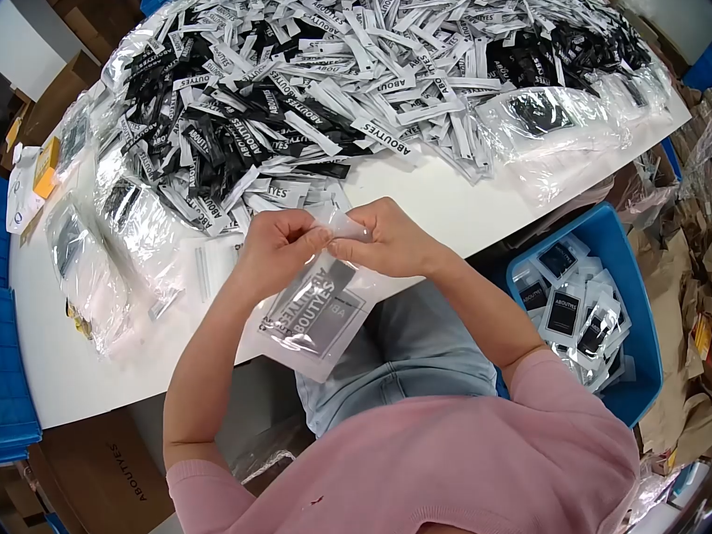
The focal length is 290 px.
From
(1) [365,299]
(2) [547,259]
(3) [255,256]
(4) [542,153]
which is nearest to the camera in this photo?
(3) [255,256]

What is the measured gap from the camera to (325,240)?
276 millimetres

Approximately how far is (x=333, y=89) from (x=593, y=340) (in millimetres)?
832

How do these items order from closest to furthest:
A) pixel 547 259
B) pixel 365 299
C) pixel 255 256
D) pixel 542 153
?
pixel 255 256, pixel 365 299, pixel 542 153, pixel 547 259

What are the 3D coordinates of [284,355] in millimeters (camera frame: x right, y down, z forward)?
(-91, 113, 349)

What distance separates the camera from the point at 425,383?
42.5 centimetres

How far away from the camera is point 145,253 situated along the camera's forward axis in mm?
376

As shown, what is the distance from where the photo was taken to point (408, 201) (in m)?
0.430

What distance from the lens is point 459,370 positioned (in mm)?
463

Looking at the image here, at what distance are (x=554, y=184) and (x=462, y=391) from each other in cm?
37.2

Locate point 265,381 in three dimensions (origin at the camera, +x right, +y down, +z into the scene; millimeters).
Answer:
(-357, 455, 1033)

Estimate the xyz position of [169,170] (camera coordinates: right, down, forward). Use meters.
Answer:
(-0.341, -0.175, 0.423)

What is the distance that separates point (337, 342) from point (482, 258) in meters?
1.008

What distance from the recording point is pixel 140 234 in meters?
0.382

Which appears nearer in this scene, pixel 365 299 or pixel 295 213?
pixel 295 213

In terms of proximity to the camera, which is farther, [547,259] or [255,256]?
[547,259]

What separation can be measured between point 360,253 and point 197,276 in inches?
11.46

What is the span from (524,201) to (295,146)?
0.374 m

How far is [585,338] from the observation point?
0.544 metres

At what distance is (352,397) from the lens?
18.20 inches

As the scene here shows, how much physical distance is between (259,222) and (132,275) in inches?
12.66

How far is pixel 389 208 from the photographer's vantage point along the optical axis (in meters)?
0.267
